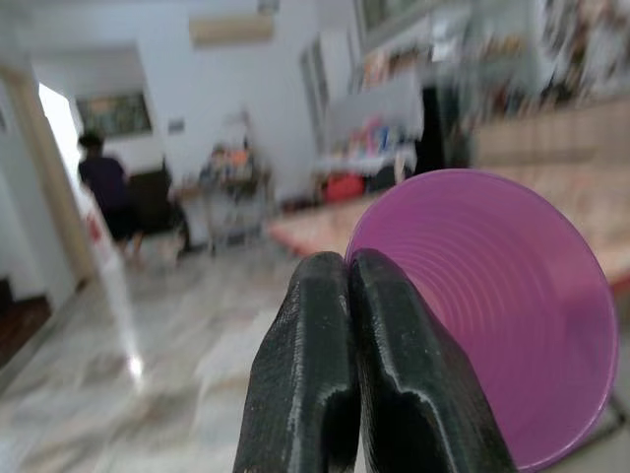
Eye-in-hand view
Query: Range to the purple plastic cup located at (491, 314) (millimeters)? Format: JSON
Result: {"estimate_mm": 134}
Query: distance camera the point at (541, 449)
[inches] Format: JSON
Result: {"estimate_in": 3.5}
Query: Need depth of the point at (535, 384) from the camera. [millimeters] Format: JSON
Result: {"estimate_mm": 110}
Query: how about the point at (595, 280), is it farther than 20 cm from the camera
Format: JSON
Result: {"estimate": false}
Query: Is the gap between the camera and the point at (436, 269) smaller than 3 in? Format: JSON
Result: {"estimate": false}
